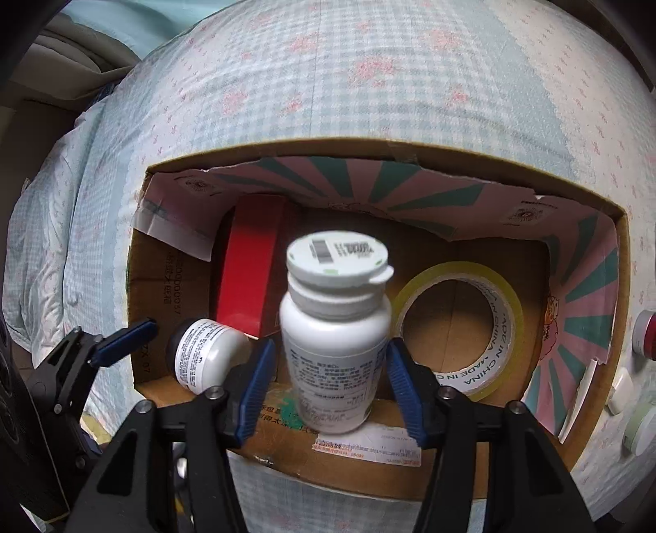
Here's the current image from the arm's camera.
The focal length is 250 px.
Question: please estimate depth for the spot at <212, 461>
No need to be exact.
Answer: 2 inches

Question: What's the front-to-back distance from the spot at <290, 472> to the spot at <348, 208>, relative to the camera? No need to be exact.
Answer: 3 inches

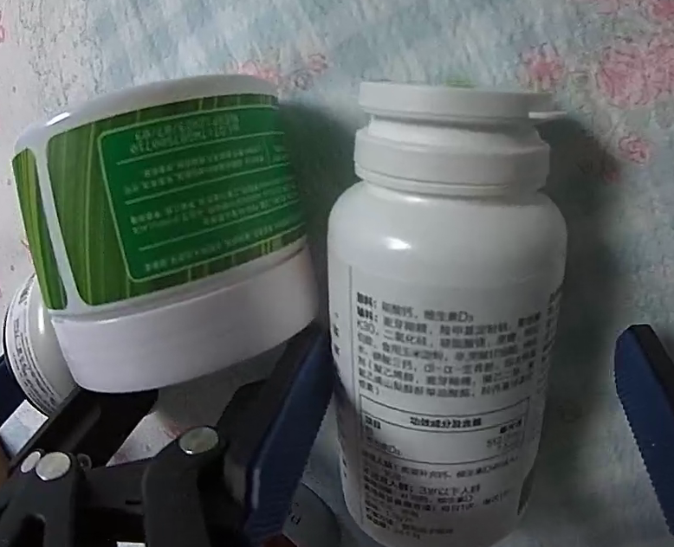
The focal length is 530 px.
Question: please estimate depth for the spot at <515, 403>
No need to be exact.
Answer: 4 inches

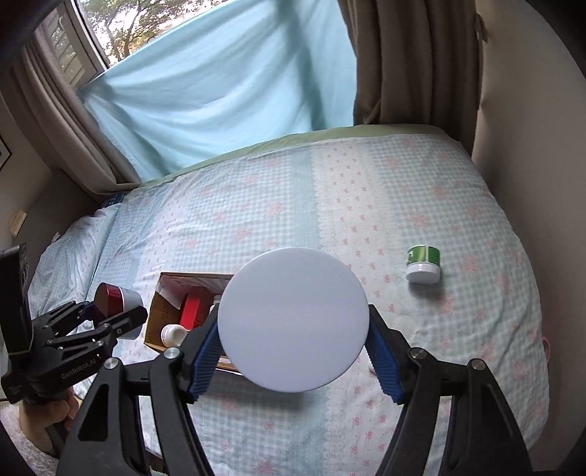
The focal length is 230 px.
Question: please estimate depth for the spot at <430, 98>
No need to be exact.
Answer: 22 inches

